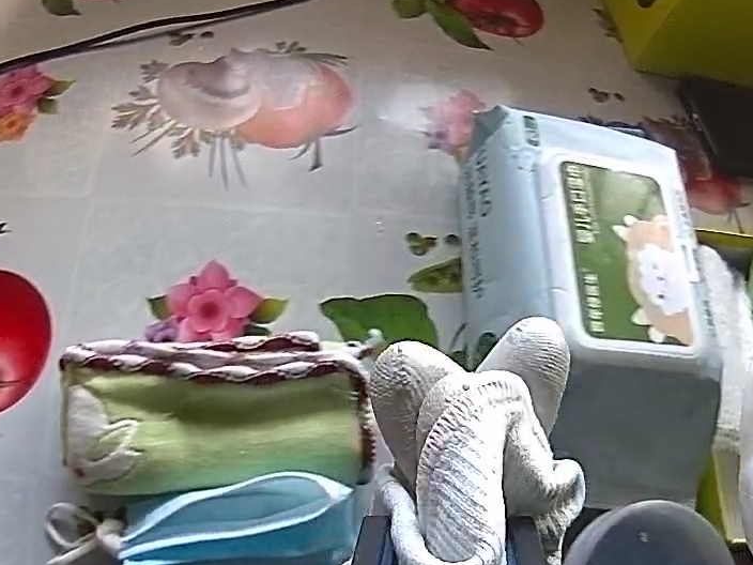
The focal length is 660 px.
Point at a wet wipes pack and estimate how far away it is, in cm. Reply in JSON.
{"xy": [579, 229], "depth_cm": 24.5}
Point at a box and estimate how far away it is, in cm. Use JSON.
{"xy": [686, 16], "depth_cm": 34.4}
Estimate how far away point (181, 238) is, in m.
0.271
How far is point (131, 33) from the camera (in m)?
0.301
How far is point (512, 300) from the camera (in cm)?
24.6
